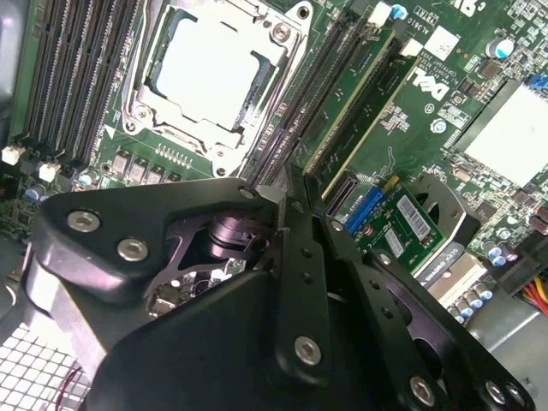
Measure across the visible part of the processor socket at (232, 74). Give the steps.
True span ~ 6.8 cm
Edge pixels: (153, 35), (279, 97)
Span in the image = sqrt((279 - 153)**2 + (97 - 35)**2) = 140 px
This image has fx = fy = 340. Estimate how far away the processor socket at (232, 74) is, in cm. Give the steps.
Distance from the camera = focal length * true span / span in the image = 340 * 6.8 / 140 = 16.5 cm
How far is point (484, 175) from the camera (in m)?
0.198
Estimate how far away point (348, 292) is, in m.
0.097
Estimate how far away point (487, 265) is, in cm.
22.4
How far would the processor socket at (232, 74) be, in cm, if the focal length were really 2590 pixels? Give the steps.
Distance from the camera = focal length * true span / span in the image = 2590 * 6.8 / 140 = 125.8 cm
